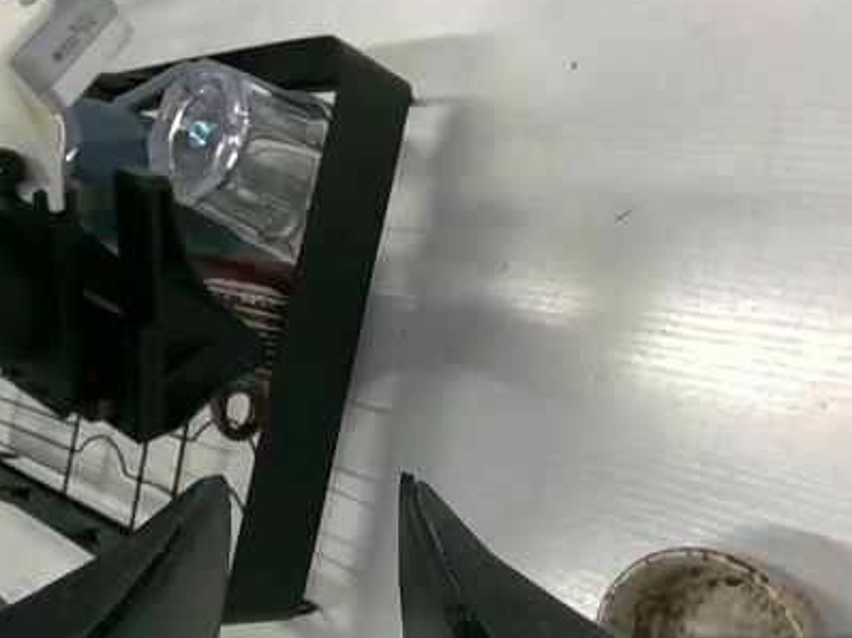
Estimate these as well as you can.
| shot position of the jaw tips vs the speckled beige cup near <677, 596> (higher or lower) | Higher. |
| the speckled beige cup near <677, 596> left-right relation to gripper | Right. |
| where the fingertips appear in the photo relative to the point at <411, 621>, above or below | Above. |
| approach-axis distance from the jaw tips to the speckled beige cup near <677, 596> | 6.2 centimetres. |
